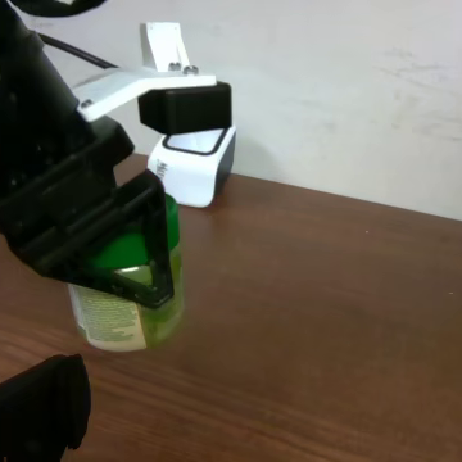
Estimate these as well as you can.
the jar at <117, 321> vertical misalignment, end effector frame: 7.8 centimetres down
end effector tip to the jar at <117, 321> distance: 17.7 centimetres
